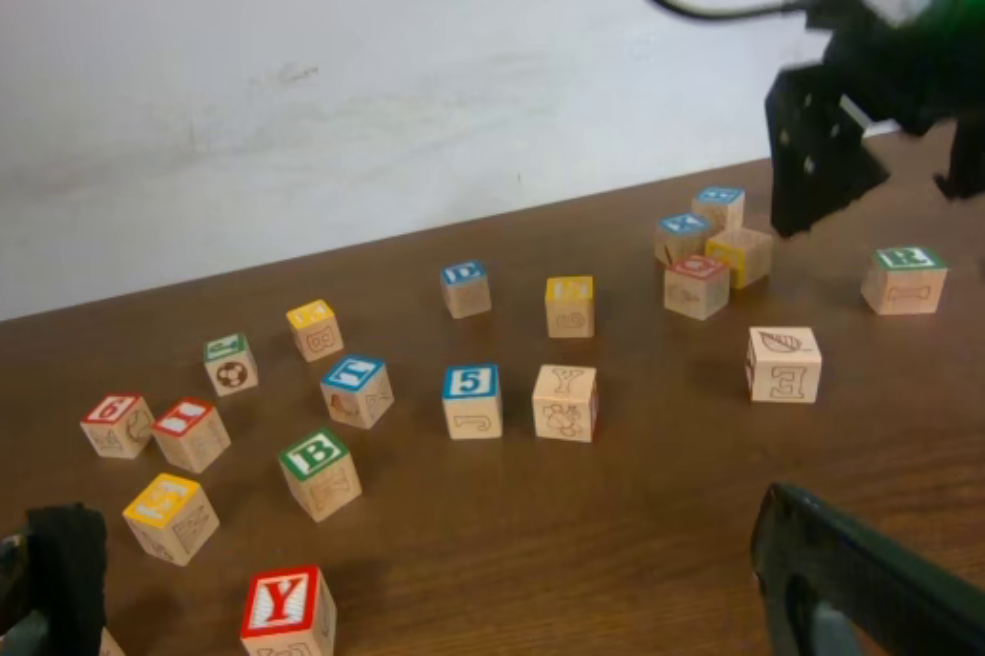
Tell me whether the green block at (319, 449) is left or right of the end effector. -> The answer is left.
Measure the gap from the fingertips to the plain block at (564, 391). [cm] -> The fingertips are 25 cm from the plain block at (564, 391).
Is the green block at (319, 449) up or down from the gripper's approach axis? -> To aim directly at the green block at (319, 449), the end effector must shift, in its own frame, down.
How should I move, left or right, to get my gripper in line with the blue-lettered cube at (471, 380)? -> That's right.
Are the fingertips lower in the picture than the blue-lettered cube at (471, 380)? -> Yes.
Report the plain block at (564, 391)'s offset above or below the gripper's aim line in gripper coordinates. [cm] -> The gripper's vertical error to the plain block at (564, 391), expressed in its own frame, is 11 cm down.
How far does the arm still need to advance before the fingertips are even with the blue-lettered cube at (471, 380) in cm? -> 23 cm from the fingertips.
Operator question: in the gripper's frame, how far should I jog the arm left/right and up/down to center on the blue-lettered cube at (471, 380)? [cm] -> In the gripper's frame, pointing the fingers straight at the blue-lettered cube at (471, 380) calls for a shift of 3 cm right and 12 cm down.
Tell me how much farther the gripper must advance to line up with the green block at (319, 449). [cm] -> It's 19 cm.
